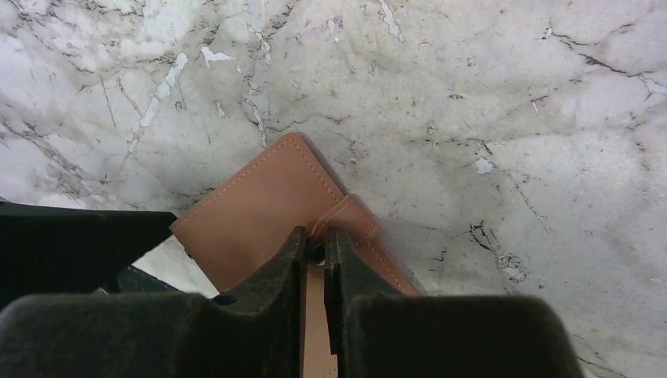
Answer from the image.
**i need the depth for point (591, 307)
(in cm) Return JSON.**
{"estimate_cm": 12.5}

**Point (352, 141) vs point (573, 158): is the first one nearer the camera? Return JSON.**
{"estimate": false}

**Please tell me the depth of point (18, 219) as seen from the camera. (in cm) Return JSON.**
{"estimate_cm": 14.5}

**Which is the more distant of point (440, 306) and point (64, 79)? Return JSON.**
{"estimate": "point (64, 79)"}

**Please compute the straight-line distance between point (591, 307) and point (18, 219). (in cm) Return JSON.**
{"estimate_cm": 23.4}

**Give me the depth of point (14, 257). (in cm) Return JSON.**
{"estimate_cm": 14.9}

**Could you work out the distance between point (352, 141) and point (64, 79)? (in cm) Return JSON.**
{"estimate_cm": 21.2}

